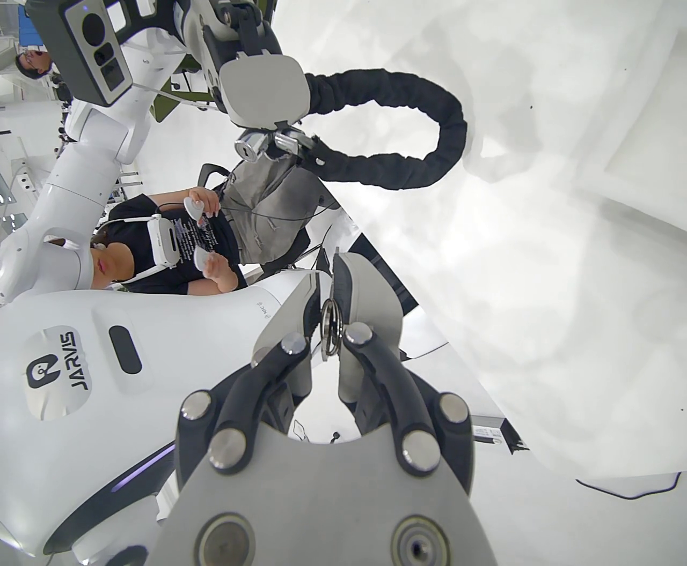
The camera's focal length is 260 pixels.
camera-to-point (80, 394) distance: 10 inches
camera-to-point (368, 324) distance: 4 inches
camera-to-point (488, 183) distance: 13 inches
